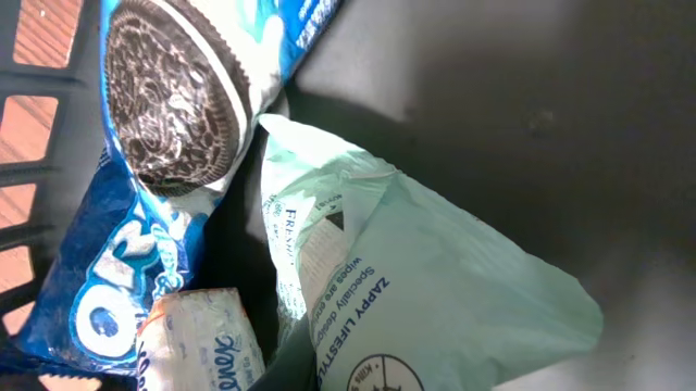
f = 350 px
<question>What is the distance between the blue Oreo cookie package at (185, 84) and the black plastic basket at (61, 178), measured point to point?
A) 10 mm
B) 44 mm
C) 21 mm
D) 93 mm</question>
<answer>D)</answer>
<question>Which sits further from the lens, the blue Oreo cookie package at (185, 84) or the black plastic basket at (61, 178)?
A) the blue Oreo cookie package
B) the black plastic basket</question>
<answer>B)</answer>
